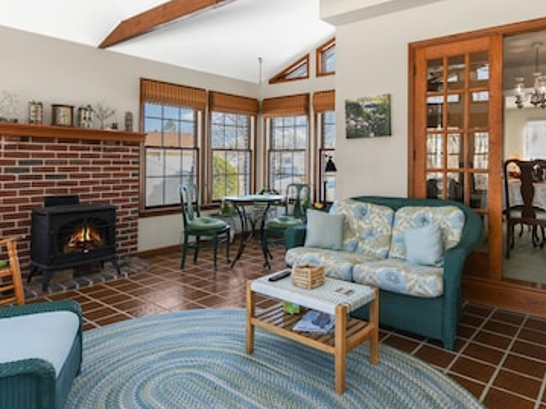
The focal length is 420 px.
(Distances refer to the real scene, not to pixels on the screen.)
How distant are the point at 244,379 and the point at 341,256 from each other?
3.89 feet

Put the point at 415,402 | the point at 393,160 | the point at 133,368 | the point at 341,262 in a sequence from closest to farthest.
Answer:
the point at 415,402, the point at 133,368, the point at 341,262, the point at 393,160

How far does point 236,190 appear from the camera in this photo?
660 centimetres

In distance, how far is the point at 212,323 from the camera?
3149 mm

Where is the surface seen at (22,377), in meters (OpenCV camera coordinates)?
(-0.94, 0.65, 1.80)

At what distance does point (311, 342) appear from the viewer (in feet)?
7.42

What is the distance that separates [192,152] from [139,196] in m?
1.03

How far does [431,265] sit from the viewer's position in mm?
2824

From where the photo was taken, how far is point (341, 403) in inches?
82.3

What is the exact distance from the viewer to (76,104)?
4770 millimetres

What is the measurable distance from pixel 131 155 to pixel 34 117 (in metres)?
1.06

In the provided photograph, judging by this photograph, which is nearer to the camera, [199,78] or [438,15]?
[438,15]

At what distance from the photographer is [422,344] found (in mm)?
2702

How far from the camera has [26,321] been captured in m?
2.25

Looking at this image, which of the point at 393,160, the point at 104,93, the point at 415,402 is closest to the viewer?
the point at 415,402

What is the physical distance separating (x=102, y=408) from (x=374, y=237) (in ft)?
6.84

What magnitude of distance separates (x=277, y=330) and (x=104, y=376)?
956 mm

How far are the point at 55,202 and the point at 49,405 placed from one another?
3131 mm

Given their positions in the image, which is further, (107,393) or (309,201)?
(309,201)

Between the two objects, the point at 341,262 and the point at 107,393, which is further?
the point at 341,262

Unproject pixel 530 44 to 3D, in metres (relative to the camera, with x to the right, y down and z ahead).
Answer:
(3.09, -1.92, 4.49)

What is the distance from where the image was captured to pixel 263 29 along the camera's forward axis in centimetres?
518

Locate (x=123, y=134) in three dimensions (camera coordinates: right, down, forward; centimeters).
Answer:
(-166, -82, 493)
